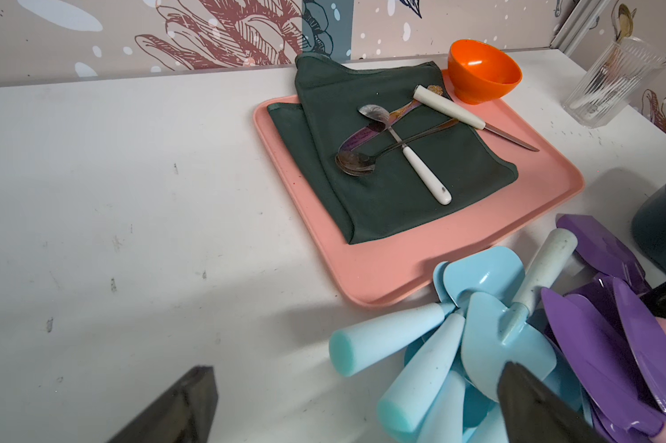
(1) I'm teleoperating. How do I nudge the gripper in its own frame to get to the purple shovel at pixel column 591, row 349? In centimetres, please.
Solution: right 19.6 centimetres, down 12.6 centimetres and forward 11.2 centimetres
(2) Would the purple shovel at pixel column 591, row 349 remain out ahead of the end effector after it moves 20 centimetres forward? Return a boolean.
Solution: false
